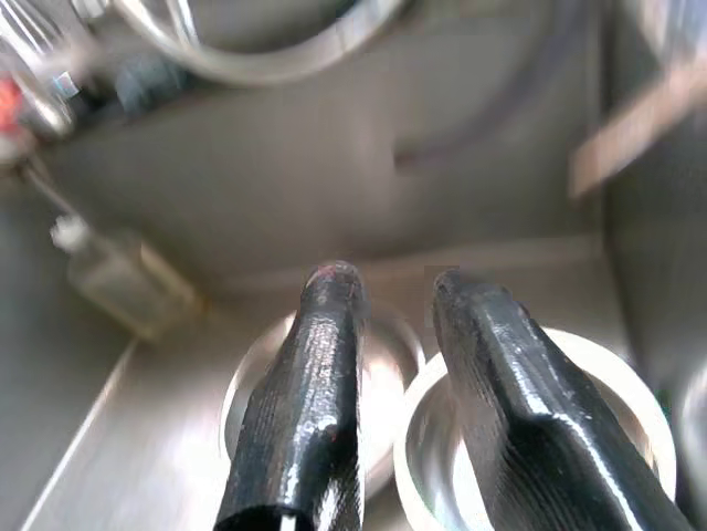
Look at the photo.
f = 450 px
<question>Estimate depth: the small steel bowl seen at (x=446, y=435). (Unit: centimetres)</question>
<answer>29.9</answer>
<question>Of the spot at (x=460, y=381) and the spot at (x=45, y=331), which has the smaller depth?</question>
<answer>spot at (x=460, y=381)</answer>
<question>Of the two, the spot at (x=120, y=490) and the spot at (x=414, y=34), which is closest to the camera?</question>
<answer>spot at (x=414, y=34)</answer>
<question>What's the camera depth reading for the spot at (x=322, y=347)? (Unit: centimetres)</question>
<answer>6.6</answer>
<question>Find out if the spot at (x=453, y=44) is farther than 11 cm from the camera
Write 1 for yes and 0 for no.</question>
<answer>1</answer>
